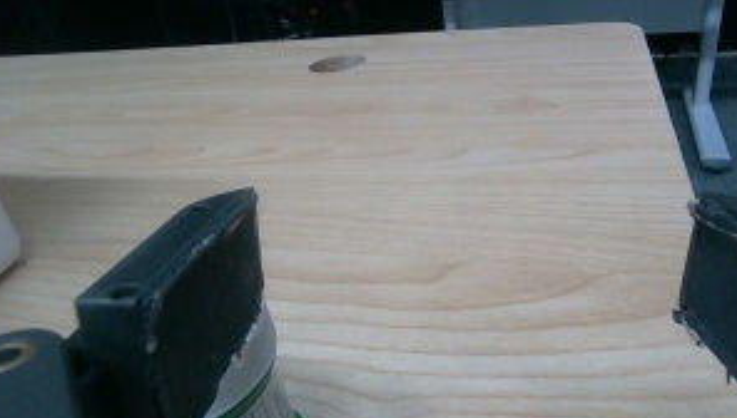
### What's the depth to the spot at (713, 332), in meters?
Roughly 0.085m

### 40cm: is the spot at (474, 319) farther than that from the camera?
No

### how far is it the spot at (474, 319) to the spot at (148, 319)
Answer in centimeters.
Roughly 13.6cm

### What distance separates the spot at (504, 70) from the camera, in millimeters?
Roughly 393mm

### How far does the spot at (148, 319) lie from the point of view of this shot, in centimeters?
Roughly 6.7cm

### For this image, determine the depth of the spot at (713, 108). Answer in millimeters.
Roughly 1649mm

